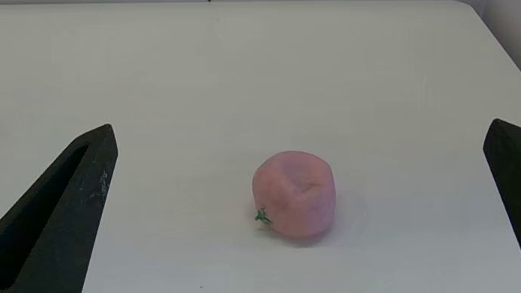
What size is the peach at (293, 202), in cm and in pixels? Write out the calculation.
Real size ≈ 7.0 cm
Edges: (293, 150), (293, 237)
Apparent size = 237 - 150 = 87 px
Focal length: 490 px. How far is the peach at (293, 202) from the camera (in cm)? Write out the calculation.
Distance from the camera = focal length · real size / apparent size = 490 · 7.0 / 87 = 39.4 cm
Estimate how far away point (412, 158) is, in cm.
46.0
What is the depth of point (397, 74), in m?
0.57
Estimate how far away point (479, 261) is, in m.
0.37
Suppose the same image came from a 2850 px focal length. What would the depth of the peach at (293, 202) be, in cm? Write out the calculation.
Distance from the camera = focal length · real size / apparent size = 2850 · 7.0 / 87 = 229.3 cm
